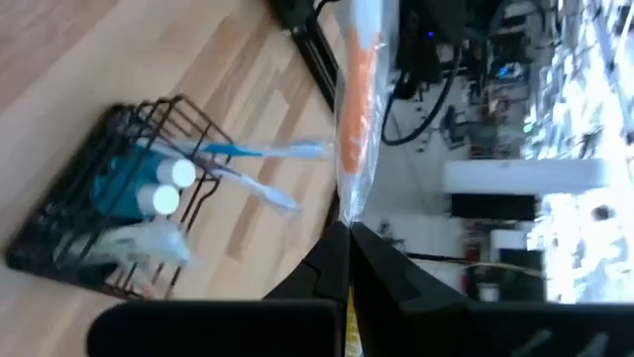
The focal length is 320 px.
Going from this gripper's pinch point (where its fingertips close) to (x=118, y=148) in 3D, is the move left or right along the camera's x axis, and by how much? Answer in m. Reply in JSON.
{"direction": "left", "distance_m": 0.188}

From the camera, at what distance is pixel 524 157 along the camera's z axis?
15.359 ft

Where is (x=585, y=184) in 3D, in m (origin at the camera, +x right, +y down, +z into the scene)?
(3.581, 0.069, 4.242)

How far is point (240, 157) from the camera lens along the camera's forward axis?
0.455 metres

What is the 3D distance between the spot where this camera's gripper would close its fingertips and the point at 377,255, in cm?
3.1

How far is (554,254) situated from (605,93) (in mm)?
2228

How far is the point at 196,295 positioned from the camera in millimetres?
390

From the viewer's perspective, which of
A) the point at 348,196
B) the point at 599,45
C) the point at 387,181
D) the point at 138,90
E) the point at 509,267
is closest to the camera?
the point at 348,196

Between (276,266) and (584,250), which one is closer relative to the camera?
(276,266)

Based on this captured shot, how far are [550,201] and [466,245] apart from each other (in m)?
1.375

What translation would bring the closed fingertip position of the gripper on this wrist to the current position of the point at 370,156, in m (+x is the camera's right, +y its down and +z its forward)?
(0.009, -0.027, 0.009)

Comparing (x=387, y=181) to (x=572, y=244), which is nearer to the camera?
(x=387, y=181)

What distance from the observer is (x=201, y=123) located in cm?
39.7

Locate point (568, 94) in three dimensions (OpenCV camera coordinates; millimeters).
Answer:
(3491, -1180, 4428)

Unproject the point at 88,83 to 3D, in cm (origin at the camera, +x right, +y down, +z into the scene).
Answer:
(-20.5, -8.6, 28.6)

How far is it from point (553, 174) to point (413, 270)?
545.7cm

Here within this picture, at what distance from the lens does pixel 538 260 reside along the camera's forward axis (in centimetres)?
303.1

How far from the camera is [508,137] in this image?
477.2 cm

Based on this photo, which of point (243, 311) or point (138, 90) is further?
point (138, 90)

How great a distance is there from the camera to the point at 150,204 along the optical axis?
236mm

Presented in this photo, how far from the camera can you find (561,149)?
4.499 metres

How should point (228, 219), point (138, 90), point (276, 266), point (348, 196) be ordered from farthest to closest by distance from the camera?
1. point (276, 266)
2. point (228, 219)
3. point (138, 90)
4. point (348, 196)

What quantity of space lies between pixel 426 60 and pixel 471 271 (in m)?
3.418

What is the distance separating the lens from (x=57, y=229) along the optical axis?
25.8 centimetres

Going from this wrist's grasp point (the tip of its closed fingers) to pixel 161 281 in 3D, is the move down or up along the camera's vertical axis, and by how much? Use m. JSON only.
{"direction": "down", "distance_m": 0.092}

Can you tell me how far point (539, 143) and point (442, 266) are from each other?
237.5 cm

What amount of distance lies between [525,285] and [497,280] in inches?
8.80
